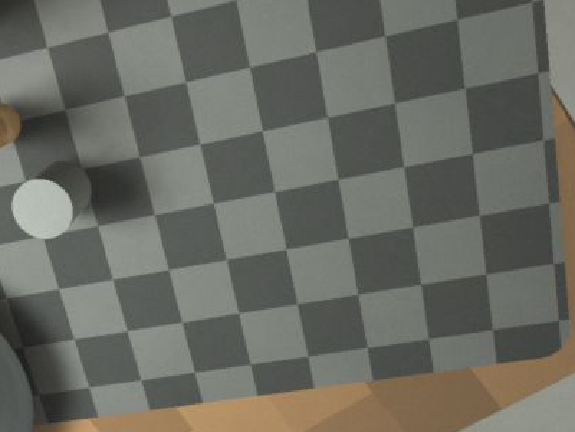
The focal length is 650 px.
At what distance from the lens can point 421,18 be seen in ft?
0.984

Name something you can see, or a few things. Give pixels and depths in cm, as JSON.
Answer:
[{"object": "cylinder", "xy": [51, 199], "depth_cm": 28.1}]

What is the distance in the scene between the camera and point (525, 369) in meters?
0.358

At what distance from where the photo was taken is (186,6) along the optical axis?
29.2 cm

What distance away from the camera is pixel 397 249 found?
334 millimetres

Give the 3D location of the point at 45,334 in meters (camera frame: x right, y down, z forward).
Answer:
(-0.133, 0.066, 0.341)

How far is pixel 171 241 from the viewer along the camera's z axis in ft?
1.073

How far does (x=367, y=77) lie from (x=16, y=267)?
20.2 centimetres

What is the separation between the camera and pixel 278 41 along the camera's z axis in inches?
11.79

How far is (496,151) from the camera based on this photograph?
32.1 cm

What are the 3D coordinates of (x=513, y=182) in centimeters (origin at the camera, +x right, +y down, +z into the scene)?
(10.3, -1.6, 32.6)

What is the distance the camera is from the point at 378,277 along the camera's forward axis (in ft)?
1.109
